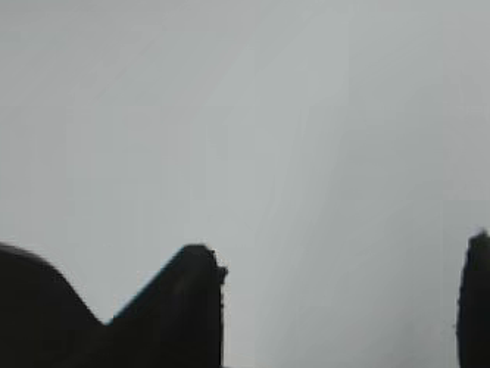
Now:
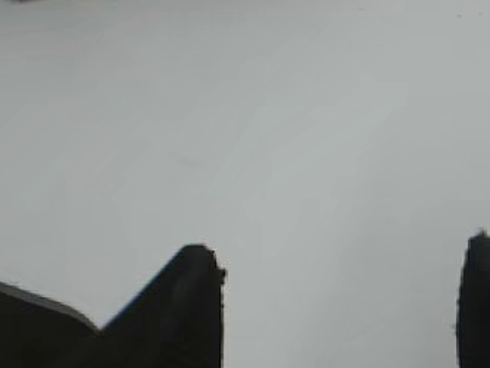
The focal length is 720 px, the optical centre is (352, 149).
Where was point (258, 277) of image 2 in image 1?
[231, 207]
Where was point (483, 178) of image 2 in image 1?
[470, 88]
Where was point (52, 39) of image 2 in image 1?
out of view
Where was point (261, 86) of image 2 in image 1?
out of view
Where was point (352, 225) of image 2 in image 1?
[329, 147]
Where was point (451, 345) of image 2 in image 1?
[435, 269]
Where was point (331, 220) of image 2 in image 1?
[307, 141]
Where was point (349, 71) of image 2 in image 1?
out of view
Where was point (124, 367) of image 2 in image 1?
on the gripper
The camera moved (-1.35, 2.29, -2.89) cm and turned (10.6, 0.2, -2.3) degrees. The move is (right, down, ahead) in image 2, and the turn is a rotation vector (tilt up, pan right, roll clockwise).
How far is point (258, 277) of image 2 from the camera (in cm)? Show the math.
In image 1: (231, 207)
Lens distortion: small
Without the rotation = (231, 207) rotated by (-10.6, -0.2, 2.3) degrees = (219, 340)
Disparity in y = 340 - 277 = 63 px
Pixels from centre = 340 - 149 = 191 px
Depth = (focal length * move down - pixels from centre * move ahead) / disparity = (720 * 2.29 - 191 * (-2.89)) / 63 = (1648.8 - (-551.99)) / 63 = 2200.79 / 63 = 34.9 cm
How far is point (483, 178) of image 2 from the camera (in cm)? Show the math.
In image 1: (470, 88)
Lens distortion: small
Without the rotation = (470, 88) rotated by (-10.6, -0.2, 2.3) degrees = (467, 226)
Disparity in y = 226 - 178 = 48 px
Pixels from centre = 226 - 149 = 77 px
Depth = (focal length * move down - pixels from centre * move ahead) / disparity = (720 * 2.29 - 77 * (-2.89)) / 48 = (1648.8 - (-222.53)) / 48 = 1871.33 / 48 = 39.0 cm
